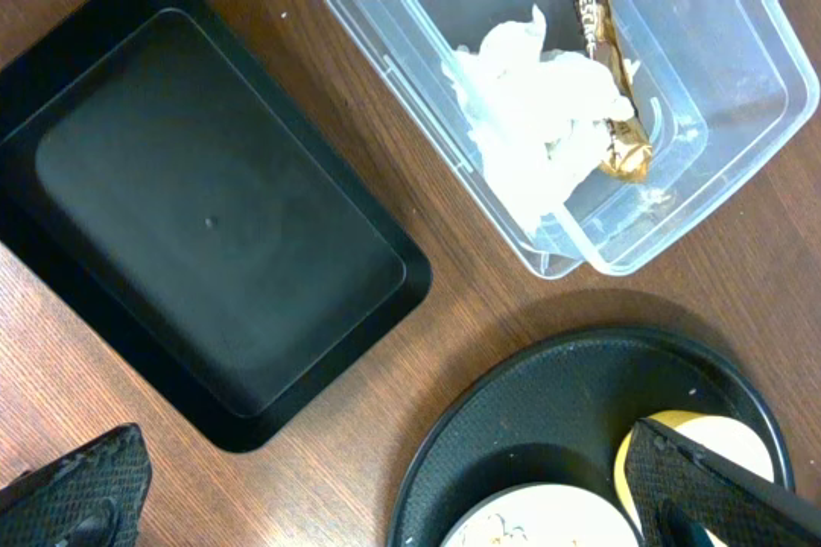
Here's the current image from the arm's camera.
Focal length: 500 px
Input: Camera-frame coordinates of the foil wrapper (x forward, y left, z up), in m?
Output: (0.367, -0.174, 0.082)
